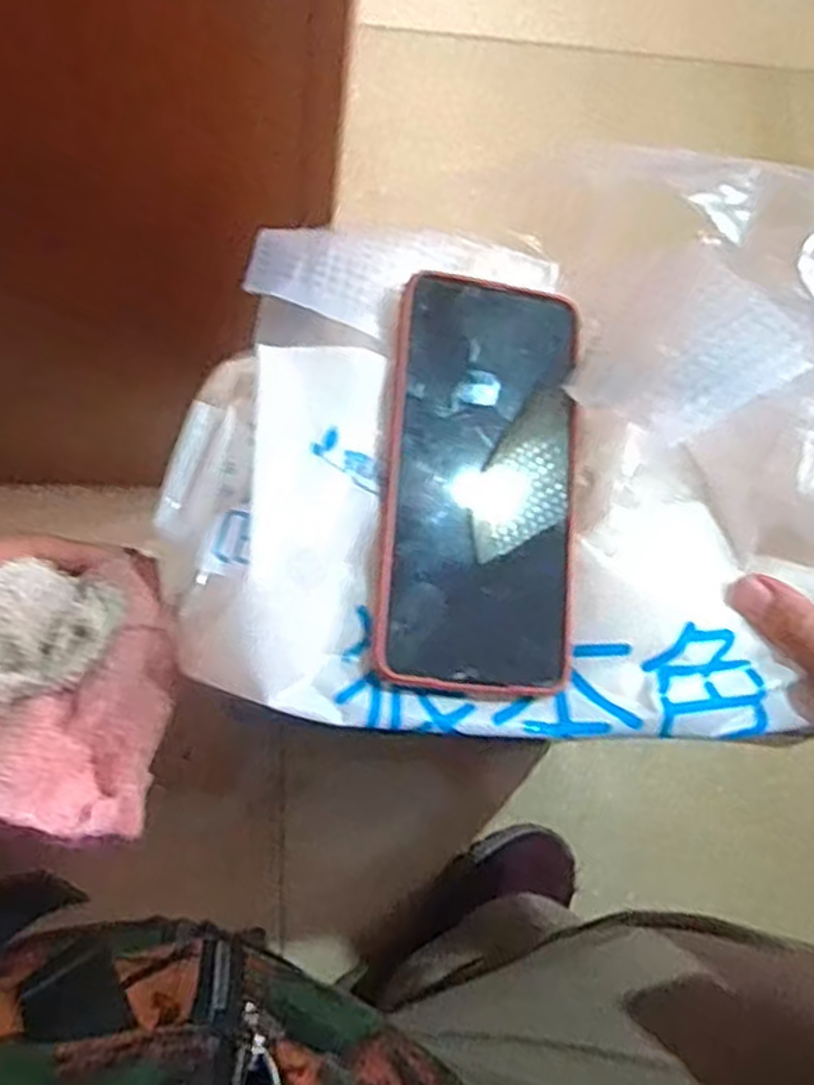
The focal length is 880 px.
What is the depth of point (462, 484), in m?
0.349
